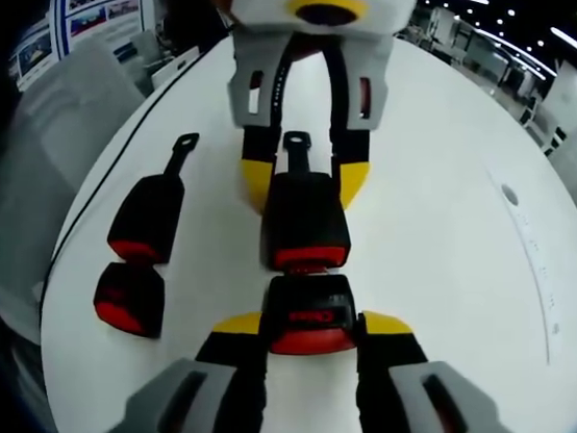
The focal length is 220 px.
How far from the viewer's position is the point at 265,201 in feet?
0.516

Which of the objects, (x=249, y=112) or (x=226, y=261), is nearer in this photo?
(x=249, y=112)

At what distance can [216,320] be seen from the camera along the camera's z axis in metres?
0.127

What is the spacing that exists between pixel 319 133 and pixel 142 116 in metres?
0.286

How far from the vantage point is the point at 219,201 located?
0.584 feet

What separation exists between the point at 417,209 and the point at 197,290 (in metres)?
0.195

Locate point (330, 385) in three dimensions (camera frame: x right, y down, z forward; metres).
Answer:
(0.024, 0.104, 0.104)

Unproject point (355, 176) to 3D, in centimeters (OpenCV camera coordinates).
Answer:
(4.5, -2.7, 14.2)

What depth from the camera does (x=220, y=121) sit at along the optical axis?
0.810 ft

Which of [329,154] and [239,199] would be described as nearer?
[239,199]

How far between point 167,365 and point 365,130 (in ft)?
0.661

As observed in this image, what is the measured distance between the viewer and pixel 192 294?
0.444 feet

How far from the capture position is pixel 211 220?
0.551 feet

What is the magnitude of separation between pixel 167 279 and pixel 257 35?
166mm

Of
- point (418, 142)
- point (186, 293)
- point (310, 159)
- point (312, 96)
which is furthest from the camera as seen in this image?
point (312, 96)

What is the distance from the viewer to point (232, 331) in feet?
0.278

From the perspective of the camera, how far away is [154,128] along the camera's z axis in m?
0.247

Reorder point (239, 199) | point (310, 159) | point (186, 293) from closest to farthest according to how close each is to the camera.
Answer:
1. point (186, 293)
2. point (239, 199)
3. point (310, 159)

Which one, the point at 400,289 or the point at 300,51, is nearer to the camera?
the point at 300,51

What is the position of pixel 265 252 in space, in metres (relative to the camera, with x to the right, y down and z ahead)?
(-0.017, 0.025, 0.154)

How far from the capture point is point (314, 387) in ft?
0.341

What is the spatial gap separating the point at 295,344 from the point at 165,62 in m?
2.071

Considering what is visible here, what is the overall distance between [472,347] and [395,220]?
134 millimetres
